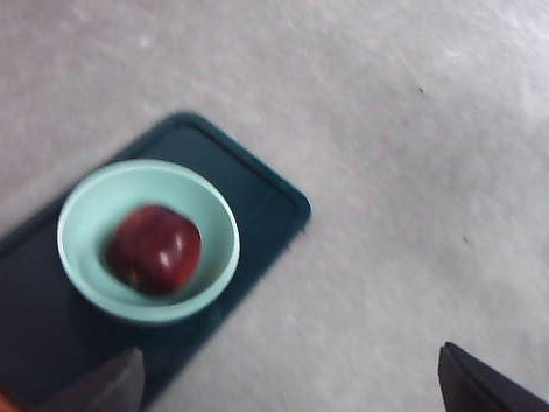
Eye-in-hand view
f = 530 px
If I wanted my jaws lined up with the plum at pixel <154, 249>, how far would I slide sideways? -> Left 99 millimetres.
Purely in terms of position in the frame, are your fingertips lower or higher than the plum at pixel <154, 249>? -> Lower.
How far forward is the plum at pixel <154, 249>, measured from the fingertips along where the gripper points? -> Approximately 240 millimetres.
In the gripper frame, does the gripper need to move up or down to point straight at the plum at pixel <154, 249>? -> Down.
